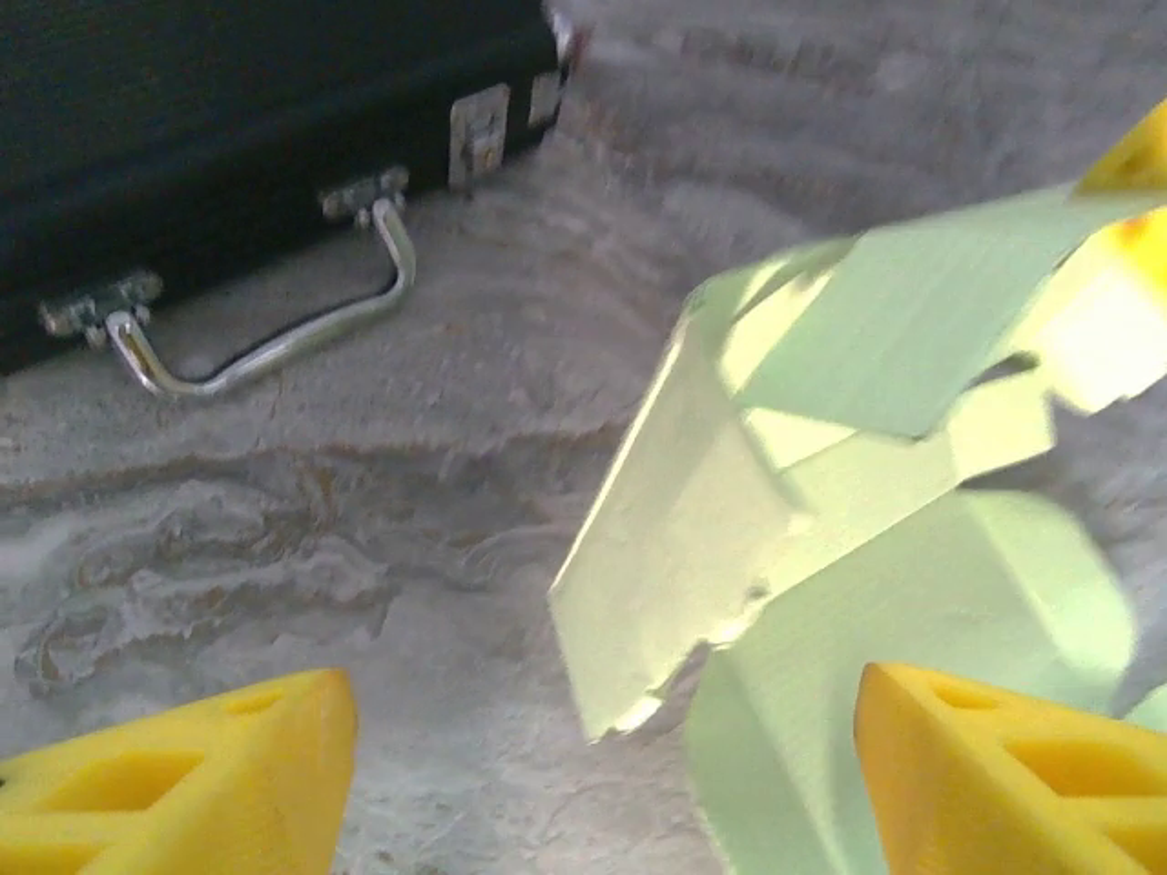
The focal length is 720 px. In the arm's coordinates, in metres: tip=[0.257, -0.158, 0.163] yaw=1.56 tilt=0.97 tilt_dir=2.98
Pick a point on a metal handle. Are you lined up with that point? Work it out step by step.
Metal handle: at (325, 327)
Spot straight below the gripper: (500, 777)
Gap right in the image ≈ -0.075 m
Gap up in the image ≈ 0.146 m
Image right, in the arm's axes = (cos(yaw), sin(yaw)) = (cos(1.56), sin(1.56)) = (0.011, 1.000)
Image up, in the arm's axes = (-sin(yaw), cos(yaw)) = (-1.000, 0.011)
Move = gap right * image right + gap up * image up = -0.075 * (0.011, 1.000) + 0.146 * (-1.000, 0.011) = (-0.147, -0.073) m
Goal = tip + move = (0.257, -0.158) + (-0.147, -0.073) = (0.110, -0.231) m
Distance to move = sqrt((-0.147)^2 + (-0.073)^2) = 0.164 m
Lined up (within 0.02 m)? 0.164 >= 0.02, so no
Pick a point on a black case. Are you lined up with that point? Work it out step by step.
Black case: at (179, 132)
Spot straight below the gripper: (500, 777)
Gap right in the image ≈ -0.117 m
Gap up in the image ≈ 0.173 m
Image right, in the arm's axes = (cos(yaw), sin(yaw)) = (cos(1.56), sin(1.56)) = (0.011, 1.000)
Image up, in the arm's axes = (-sin(yaw), cos(yaw)) = (-1.000, 0.011)
Move = gap right * image right + gap up * image up = -0.117 * (0.011, 1.000) + 0.173 * (-1.000, 0.011) = (-0.174, -0.115) m
Goal = tip + move = (0.257, -0.158) + (-0.174, -0.115) = (0.083, -0.273) m
Distance to move = sqrt((-0.174)^2 + (-0.115)^2) = 0.209 m
Lined up (within 0.02 m)? 0.209 >= 0.02, so no
